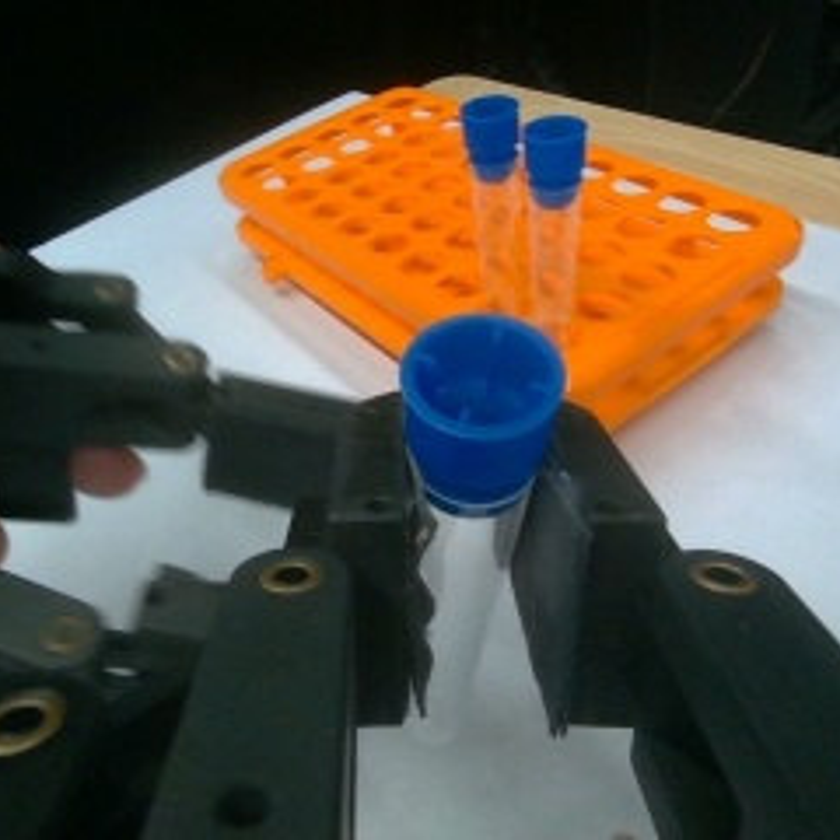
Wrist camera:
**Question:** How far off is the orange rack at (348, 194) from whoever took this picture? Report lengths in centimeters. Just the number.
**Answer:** 33.6

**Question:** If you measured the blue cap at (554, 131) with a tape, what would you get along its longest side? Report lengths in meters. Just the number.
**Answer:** 0.022

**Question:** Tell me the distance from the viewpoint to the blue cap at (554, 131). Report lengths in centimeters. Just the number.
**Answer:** 18.9

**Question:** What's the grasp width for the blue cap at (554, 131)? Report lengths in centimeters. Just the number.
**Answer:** 1.4

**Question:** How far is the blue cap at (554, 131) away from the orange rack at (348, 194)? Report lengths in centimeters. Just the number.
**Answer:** 16.1

